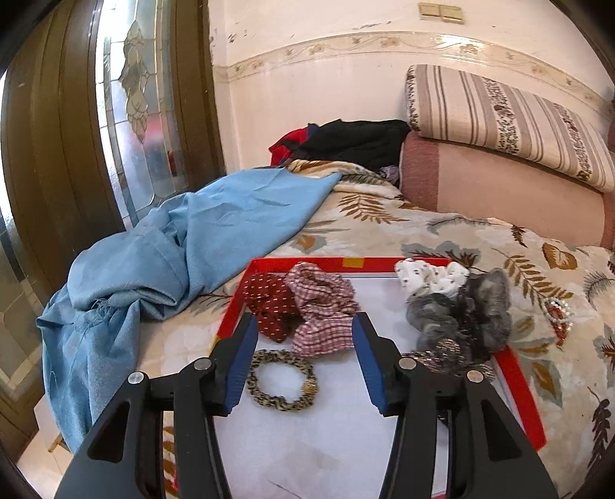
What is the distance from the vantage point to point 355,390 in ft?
0.531

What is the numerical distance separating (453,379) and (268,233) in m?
0.358

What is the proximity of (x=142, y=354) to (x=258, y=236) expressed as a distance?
253 mm

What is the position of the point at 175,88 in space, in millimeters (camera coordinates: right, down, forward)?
(-570, -733, 707)

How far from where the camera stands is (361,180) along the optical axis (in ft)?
1.945

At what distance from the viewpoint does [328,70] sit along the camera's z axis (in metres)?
0.716

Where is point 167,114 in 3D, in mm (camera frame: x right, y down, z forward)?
(-586, -603, 736)

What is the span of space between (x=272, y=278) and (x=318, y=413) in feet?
0.440

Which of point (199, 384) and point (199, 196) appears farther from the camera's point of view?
point (199, 196)

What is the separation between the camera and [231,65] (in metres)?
0.854

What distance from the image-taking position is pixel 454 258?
32.3 centimetres

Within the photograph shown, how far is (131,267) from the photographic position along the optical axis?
0.778 feet

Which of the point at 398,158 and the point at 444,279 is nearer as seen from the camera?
the point at 444,279

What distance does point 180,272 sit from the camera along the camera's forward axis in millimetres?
272

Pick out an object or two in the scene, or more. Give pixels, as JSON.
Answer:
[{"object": "leopard hair tie", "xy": [283, 380]}]

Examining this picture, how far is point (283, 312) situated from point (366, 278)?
12.4 centimetres

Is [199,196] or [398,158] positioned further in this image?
[398,158]

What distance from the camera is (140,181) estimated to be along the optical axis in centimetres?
73.5
